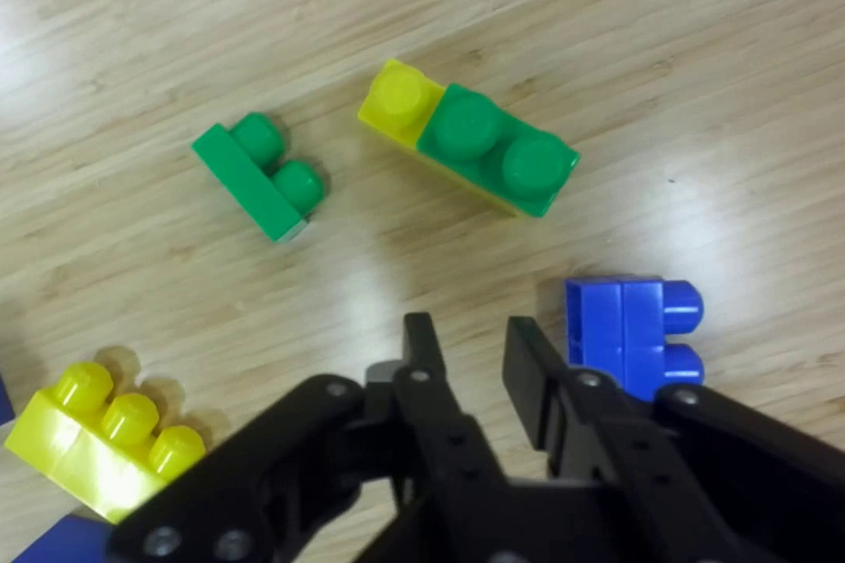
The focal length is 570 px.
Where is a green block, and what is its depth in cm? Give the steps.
Pixel: (500, 148)
Edges: (434, 114), (561, 186)
Size in pixels = √((561 - 434)² + (186 - 114)²) = 146 px
True size ≈ 5.9 cm
Depth = focal length · true size / size in pixels = 570 · 5.9 / 146 = 23.0 cm
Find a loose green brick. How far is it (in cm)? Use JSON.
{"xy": [249, 180], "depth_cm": 28.2}
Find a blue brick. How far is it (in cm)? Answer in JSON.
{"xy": [616, 328], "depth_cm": 27.4}
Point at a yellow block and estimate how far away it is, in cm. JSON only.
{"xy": [396, 98], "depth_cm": 24.7}
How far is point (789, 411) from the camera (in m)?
0.304
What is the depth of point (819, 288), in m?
0.297
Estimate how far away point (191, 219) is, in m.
0.317
